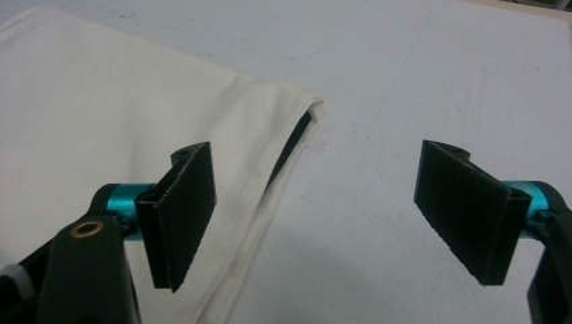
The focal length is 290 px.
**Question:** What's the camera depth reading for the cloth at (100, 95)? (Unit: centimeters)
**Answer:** 22.9 centimeters

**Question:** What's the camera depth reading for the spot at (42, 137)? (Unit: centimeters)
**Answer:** 19.9 centimeters

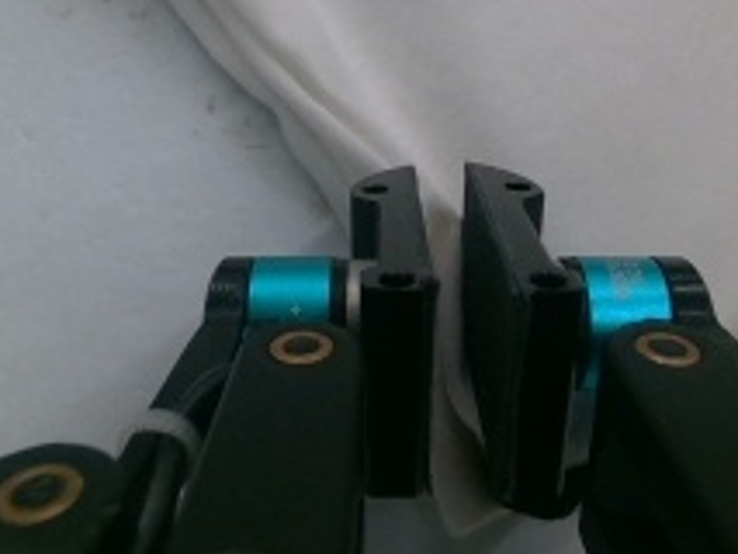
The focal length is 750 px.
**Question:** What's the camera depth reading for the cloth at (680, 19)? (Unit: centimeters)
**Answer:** 13.8 centimeters

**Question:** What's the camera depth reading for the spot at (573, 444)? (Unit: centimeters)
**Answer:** 8.2 centimeters

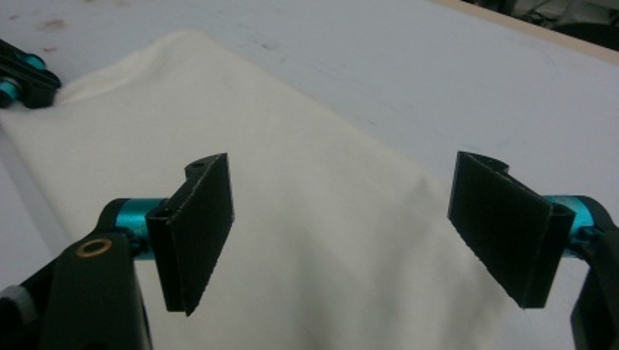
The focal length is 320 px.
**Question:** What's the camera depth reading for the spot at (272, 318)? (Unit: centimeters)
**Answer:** 15.0 centimeters

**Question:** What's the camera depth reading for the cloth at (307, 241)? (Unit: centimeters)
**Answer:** 17.5 centimeters

